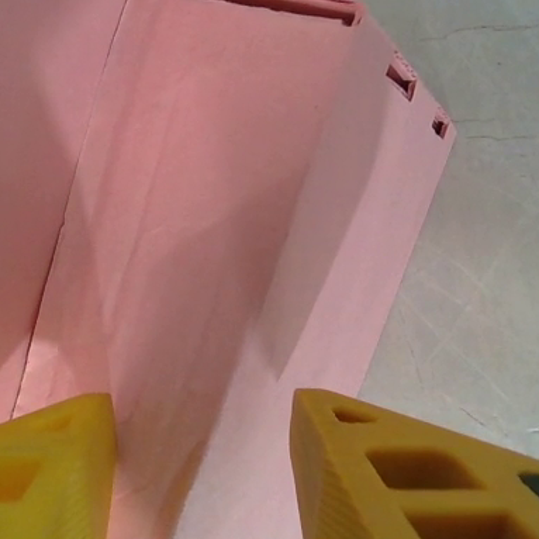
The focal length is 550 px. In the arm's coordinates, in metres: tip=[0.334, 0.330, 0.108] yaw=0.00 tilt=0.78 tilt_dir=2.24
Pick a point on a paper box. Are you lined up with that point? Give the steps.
Paper box: pixel (148, 190)
Spot straight below the gripper: (202, 421)
Offset right in the picture ≈ -0.003 m
Offset up in the picture ≈ 0.038 m
Picture right, in the arm's axes = (cos(yaw), sin(yaw)) = (cos(0.00), sin(0.00)) = (1.000, 0.000)
Picture up, in the arm's axes = (-sin(yaw), cos(yaw)) = (0.000, 1.000)
Move = offset right × picture right + offset up × picture up = -0.003 × (1.000, 0.000) + 0.038 × (0.000, 1.000) = (-0.003, 0.038) m
New position = tip + move = (0.334, 0.330) + (-0.003, 0.038) = (0.331, 0.368) m
Distance to move = √((-0.003)² + 0.038²) = 0.038 m
Lined up (within 0.02 m)? 0.038 ≥ 0.02, so no
